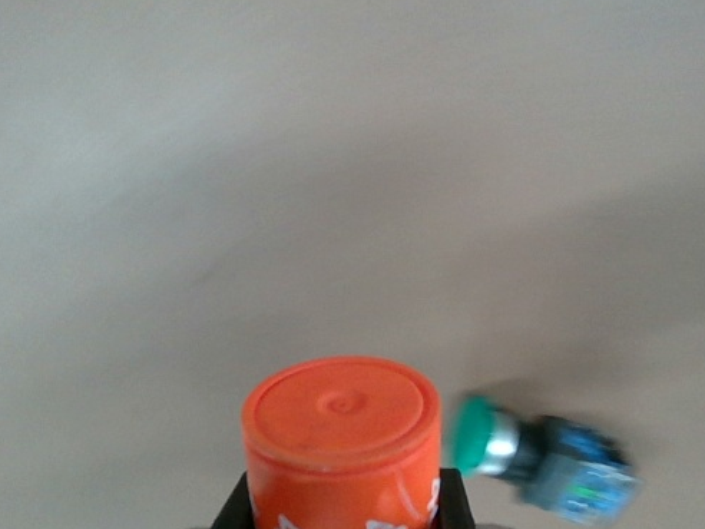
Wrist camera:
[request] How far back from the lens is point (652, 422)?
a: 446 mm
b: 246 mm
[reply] b
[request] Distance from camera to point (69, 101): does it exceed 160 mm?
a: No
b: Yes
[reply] b
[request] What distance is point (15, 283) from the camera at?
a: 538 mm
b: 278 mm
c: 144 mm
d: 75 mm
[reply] b
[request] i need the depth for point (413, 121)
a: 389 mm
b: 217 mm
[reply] b
